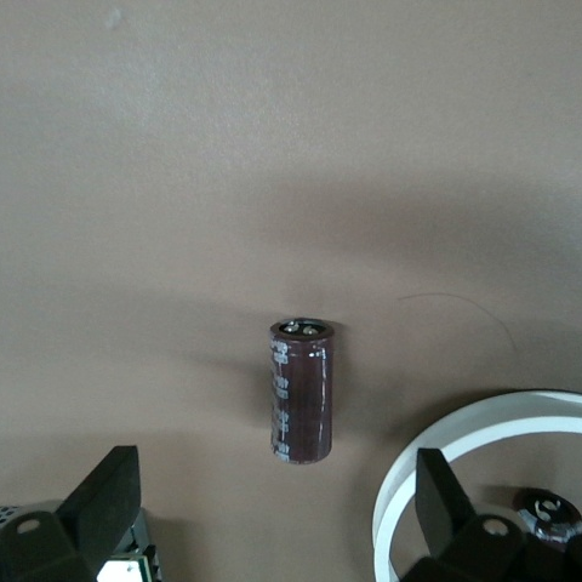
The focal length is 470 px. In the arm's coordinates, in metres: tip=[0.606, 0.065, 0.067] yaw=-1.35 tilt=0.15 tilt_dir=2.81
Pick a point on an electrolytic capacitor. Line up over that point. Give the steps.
Electrolytic capacitor: pixel (302, 391)
Where the gripper would land: (291, 414)
Gap right in the picture: about 0.005 m
Gap up in the picture: about 0.011 m
Picture right, in the arm's axes = (cos(yaw), sin(yaw)) = (cos(-1.35), sin(-1.35)) = (0.219, -0.976)
Picture up, in the arm's axes = (-sin(yaw), cos(yaw)) = (0.976, 0.219)
Move = gap right * picture right + gap up * picture up = 0.005 * (0.219, -0.976) + 0.011 * (0.976, 0.219) = (0.012, -0.002) m
New position = tip + move = (0.606, 0.065) + (0.012, -0.002) = (0.618, 0.063) m
Length of the move = sqrt(0.012^2 + (-0.002)^2) = 0.012 m
Already lined up (within 0.02 m)? 0.012 < 0.02, so yes
